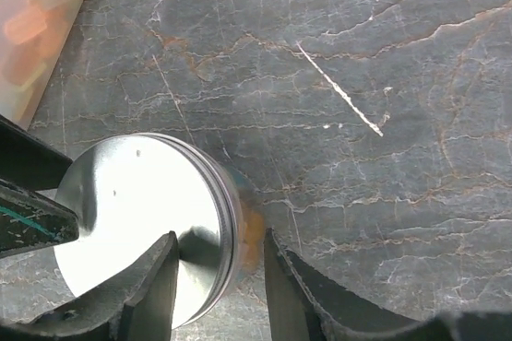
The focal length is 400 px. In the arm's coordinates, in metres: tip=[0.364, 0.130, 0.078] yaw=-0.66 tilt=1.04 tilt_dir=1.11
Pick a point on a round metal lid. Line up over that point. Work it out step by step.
Round metal lid: at (136, 190)
Going straight down, the gripper lands at: (220, 240)
Gap right in the image ≈ -0.036 m
Gap up in the image ≈ 0.020 m
Image right, in the arm's axes = (cos(yaw), sin(yaw)) = (cos(-0.66), sin(-0.66)) = (0.790, -0.613)
Image up, in the arm's axes = (-sin(yaw), cos(yaw)) = (0.613, 0.790)
Move = gap right × image right + gap up × image up = -0.036 × (0.790, -0.613) + 0.020 × (0.613, 0.790) = (-0.016, 0.038) m
Goal = tip + move = (0.364, 0.130) + (-0.016, 0.038) = (0.348, 0.168) m
Length of the move = √((-0.016)² + 0.038²) = 0.041 m
Lined up before moving (within 0.02 m)? 0.041 ≥ 0.02, so no
